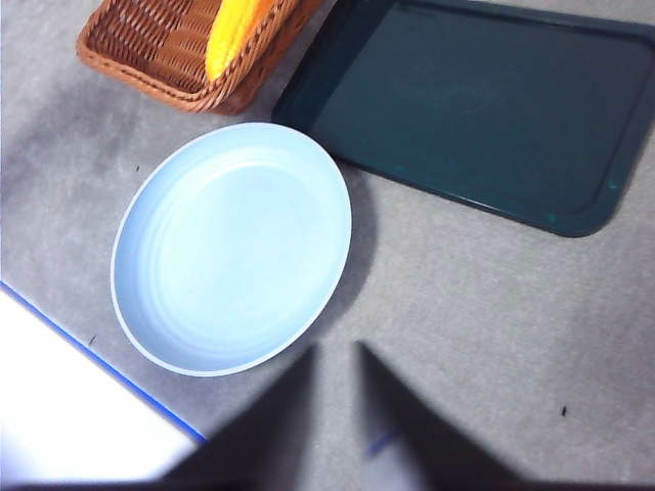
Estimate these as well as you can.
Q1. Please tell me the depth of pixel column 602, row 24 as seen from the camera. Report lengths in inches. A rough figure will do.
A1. It's roughly 13 inches from the lens.

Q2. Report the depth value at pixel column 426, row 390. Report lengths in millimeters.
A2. About 283 millimeters from the camera.

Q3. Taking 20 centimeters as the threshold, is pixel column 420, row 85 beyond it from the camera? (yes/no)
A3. Yes

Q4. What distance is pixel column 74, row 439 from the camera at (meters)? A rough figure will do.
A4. 0.34 meters, roughly.

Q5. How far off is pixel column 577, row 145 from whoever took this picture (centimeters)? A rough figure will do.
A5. Somewhere near 30 centimeters.

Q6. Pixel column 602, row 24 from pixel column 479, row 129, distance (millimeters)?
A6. Roughly 112 millimeters in a straight line.

